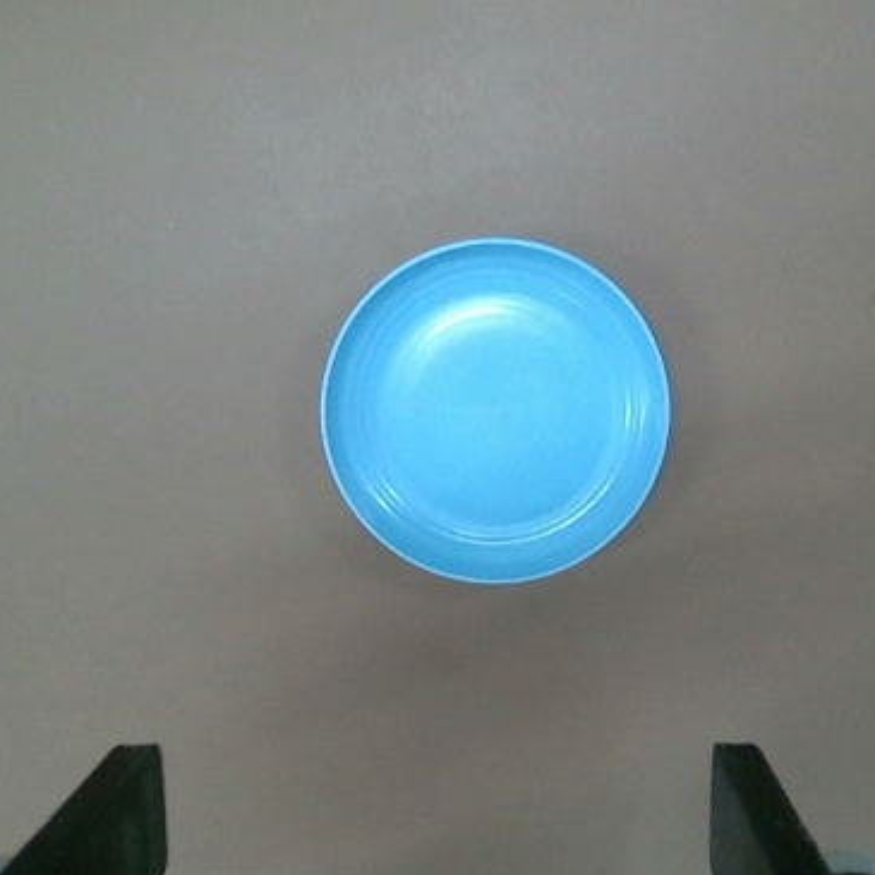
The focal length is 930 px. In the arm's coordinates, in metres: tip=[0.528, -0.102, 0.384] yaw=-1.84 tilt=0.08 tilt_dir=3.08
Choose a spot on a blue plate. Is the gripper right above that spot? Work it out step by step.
Blue plate: pixel (495, 391)
Spot straight below the gripper: (471, 413)
Gap right in the picture ≈ 0.014 m
Gap up in the picture ≈ 0.012 m
Picture right, in the arm's axes = (cos(yaw), sin(yaw)) = (cos(-1.84), sin(-1.84)) = (-0.266, -0.964)
Picture up, in the arm's axes = (-sin(yaw), cos(yaw)) = (0.964, -0.266)
Move = gap right * picture right + gap up * picture up = 0.014 * (-0.266, -0.964) + 0.012 * (0.964, -0.266) = (0.008, -0.017) m
Target = tip + move = (0.528, -0.102) + (0.008, -0.017) = (0.536, -0.119) m
Distance to move = sqrt(0.008^2 + (-0.017)^2) = 0.019 m
Lined up (within 0.02 m)? 0.019 < 0.02, so yes
